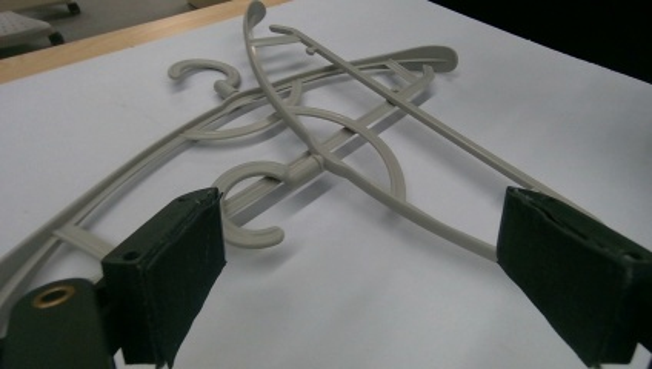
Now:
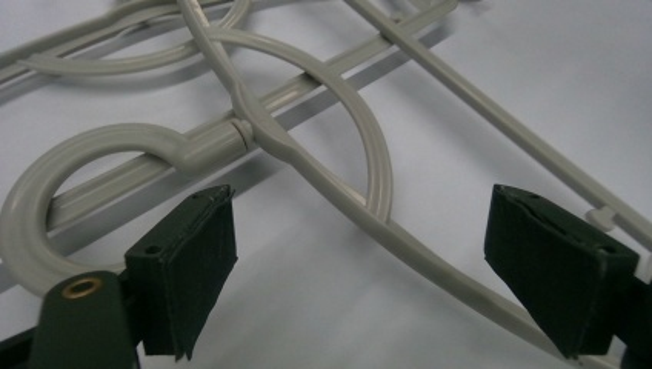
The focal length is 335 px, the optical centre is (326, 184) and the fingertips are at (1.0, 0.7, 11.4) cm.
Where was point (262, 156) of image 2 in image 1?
[327, 175]
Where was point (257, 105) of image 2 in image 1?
[321, 146]
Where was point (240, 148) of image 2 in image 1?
[317, 170]
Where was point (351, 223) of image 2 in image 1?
[385, 208]
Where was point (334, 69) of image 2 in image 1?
[362, 124]
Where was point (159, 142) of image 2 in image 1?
[273, 169]
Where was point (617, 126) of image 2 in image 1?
[556, 148]
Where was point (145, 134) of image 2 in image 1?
[265, 166]
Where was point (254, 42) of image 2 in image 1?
[308, 111]
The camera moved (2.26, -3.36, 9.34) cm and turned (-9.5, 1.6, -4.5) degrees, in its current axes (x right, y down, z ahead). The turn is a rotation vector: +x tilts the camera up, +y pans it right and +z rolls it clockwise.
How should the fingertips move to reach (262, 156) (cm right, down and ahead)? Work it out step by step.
In image 1: (327, 175)
Lens distortion: small
Without the rotation = (327, 175) rotated by (9.5, -1.6, 4.5) degrees = (320, 118)
Shift in x = 320 - 262 = 58 px
Pixels from centre = 320 - 326 = -6 px
Depth = (focal length * move right - pixels from centre * move ahead) / shift = (335 * 2.26 - (-6) * 9.34) / 58 = (757.1 - (-56.04)) / 58 = 813.14 / 58 = 14.0 cm
Right of the camera = (x - centre x) * depth / focal length = (262 - 326) * 14.0 / 335 = -2.7 cm
Down from the camera = (y - centre y) * depth / focal length = (156 - 184) * 14.0 / 335 = -1.2 cm
From the fingertips = (right, down, depth) - fingertips = (-2.7, -1.2, 14.0) - (1.0, 0.7, 11.4) = (-3.7, -1.9, 2.6) cm
Is that point where the fingertips would close? no
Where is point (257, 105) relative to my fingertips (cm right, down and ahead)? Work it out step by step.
In image 1: (321, 146)
Lens distortion: small
Without the rotation = (321, 146) rotated by (9.5, -1.6, 4.5) degrees = (317, 87)
Shift in x = 317 - 257 = 60 px
Pixels from centre = 317 - 326 = -9 px
Depth = (focal length * move right - pixels from centre * move ahead) / shift = (335 * 2.26 - (-9) * 9.34) / 60 = (757.1 - (-84.06)) / 60 = 841.16 / 60 = 14.0 cm
Right of the camera = (x - centre x) * depth / focal length = (257 - 326) * 14.0 / 335 = -2.9 cm
Down from the camera = (y - centre y) * depth / focal length = (105 - 184) * 14.0 / 335 = -3.3 cm
From the fingertips = (right, down, depth) - fingertips = (-2.9, -3.3, 14.0) - (1.0, 0.7, 11.4) = (-3.9, -4.0, 2.6) cm
Is that point where the fingertips would close? no
